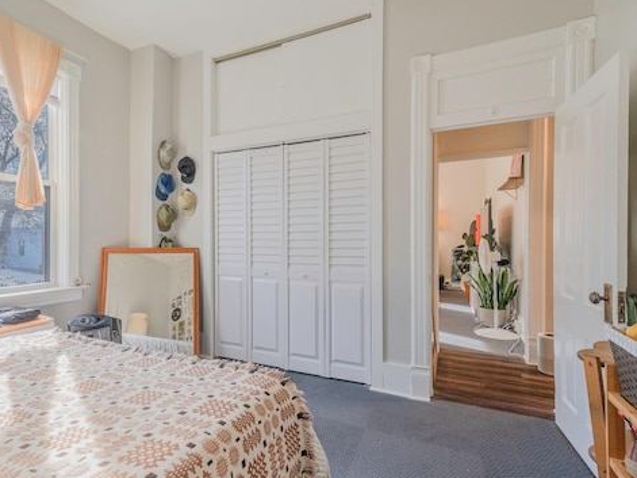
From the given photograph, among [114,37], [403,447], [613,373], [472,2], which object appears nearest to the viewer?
[613,373]

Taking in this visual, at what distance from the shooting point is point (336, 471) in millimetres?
1827

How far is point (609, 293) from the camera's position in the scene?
71.0 inches

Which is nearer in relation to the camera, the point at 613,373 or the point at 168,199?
the point at 613,373

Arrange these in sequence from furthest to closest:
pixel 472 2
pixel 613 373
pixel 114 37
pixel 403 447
1. pixel 114 37
2. pixel 472 2
3. pixel 403 447
4. pixel 613 373

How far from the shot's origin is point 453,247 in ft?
26.1

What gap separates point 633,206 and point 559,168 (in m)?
0.47

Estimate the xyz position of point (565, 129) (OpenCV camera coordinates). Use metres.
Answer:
(1.43, -0.65, 2.33)

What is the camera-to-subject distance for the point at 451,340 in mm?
4360

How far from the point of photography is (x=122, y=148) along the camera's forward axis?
10.6ft

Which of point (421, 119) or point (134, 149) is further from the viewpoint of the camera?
point (134, 149)

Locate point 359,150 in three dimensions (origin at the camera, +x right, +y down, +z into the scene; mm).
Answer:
(297, -693, 2901)

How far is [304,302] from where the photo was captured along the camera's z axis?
3.06 m

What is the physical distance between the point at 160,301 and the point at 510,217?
469 centimetres

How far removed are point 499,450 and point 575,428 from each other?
429mm

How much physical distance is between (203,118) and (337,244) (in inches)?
70.2

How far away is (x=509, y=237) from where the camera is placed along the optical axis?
17.6ft

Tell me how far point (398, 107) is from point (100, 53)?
2.63 meters

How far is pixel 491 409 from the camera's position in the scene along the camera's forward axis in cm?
261

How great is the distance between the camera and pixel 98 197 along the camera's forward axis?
3004mm

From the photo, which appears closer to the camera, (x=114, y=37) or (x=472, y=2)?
(x=472, y=2)

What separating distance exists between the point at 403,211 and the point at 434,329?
1.44 metres

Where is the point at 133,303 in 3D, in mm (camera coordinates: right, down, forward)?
(-1690, 589, 3075)
